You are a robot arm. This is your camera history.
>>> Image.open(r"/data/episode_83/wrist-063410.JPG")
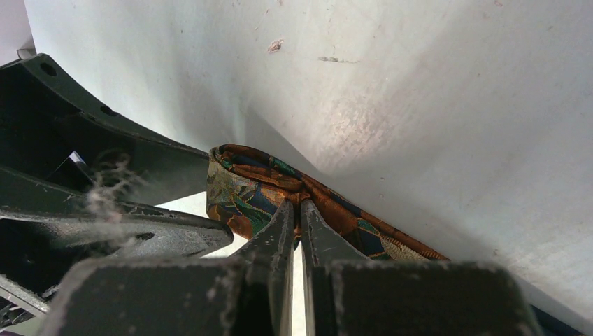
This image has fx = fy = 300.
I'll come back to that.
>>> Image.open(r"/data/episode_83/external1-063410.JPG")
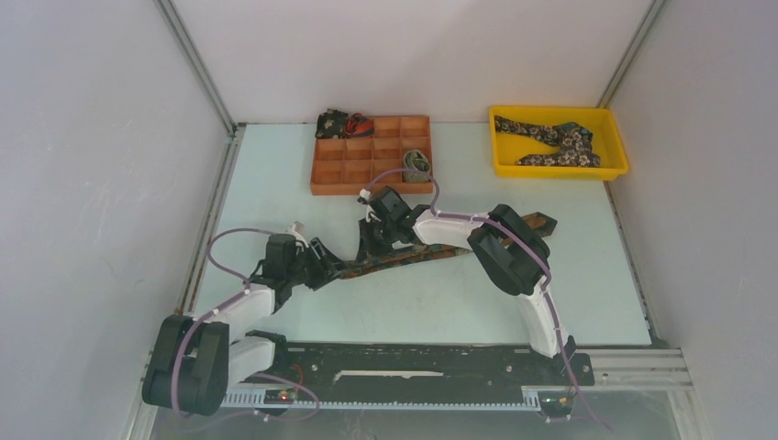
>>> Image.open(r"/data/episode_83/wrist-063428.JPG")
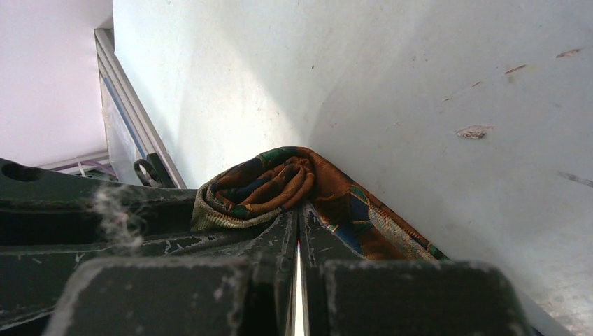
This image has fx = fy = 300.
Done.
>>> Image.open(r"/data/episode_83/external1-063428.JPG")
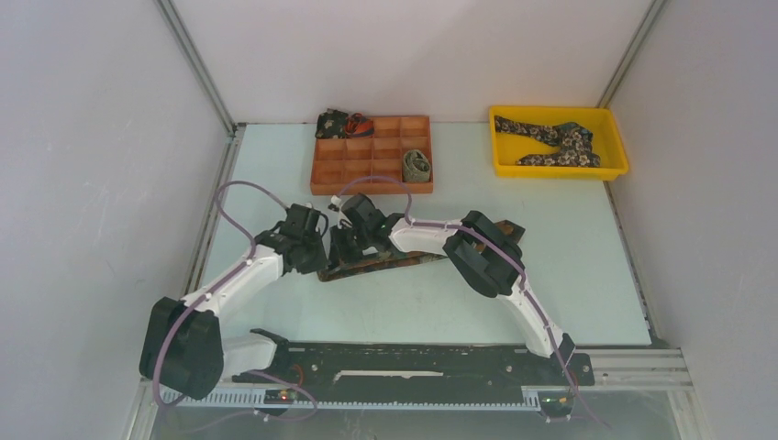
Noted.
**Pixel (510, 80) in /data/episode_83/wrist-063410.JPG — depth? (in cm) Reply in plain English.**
The camera is 8.7 centimeters from pixel (510, 80) in /data/episode_83/wrist-063410.JPG.

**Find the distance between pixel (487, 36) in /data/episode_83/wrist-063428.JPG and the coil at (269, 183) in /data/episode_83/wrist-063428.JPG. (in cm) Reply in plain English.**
roughly 9.1 centimeters

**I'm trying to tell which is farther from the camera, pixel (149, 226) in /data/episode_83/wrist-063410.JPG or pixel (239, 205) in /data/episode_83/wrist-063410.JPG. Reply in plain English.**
Farther: pixel (239, 205) in /data/episode_83/wrist-063410.JPG

